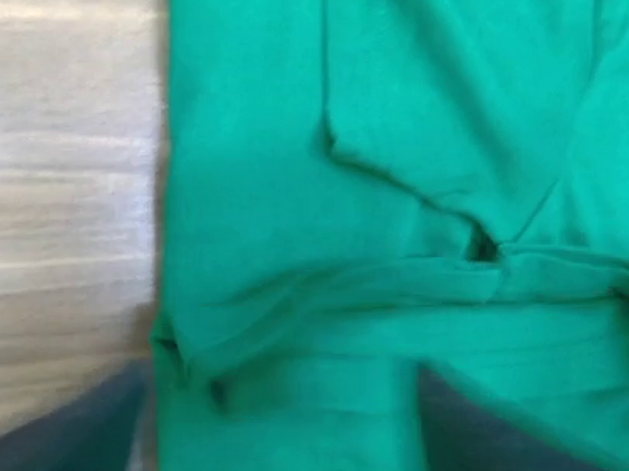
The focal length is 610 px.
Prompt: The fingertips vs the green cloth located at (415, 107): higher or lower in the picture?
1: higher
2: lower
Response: 2

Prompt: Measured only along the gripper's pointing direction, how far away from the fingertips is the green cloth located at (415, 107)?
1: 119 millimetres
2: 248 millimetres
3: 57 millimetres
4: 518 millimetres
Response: 1

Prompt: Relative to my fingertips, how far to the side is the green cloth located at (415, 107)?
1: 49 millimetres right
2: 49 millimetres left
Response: 1

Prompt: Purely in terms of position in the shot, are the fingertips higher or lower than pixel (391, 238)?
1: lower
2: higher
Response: 1

